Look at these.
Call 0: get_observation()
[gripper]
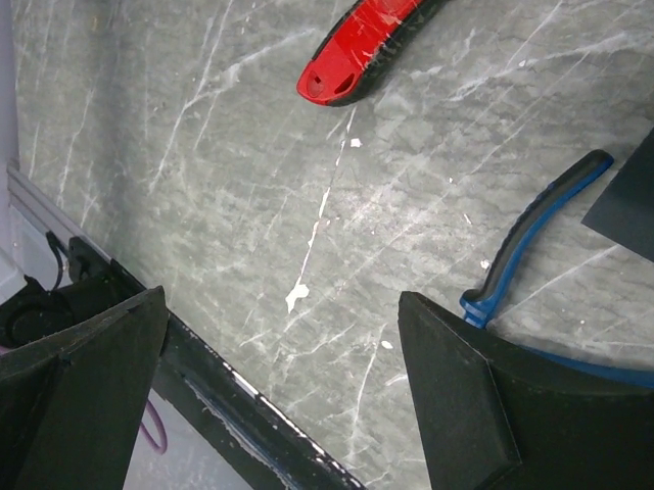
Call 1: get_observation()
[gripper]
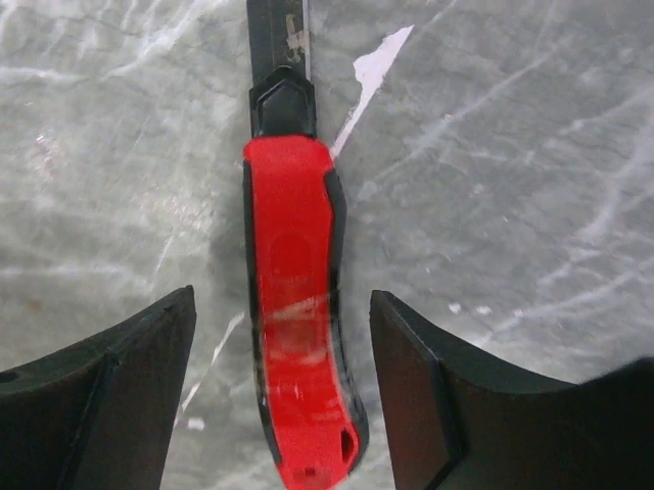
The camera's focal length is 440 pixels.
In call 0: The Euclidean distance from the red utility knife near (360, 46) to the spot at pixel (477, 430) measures 8.7 inches.
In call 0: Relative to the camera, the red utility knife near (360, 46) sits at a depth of 9.9 inches.
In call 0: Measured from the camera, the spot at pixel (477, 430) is 3.4 inches away.
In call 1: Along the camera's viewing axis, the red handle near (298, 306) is 5.7 inches out.
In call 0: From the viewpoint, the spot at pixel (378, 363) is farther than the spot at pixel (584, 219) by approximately 4.7 inches.
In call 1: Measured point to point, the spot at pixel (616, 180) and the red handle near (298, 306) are 4.4 inches apart.
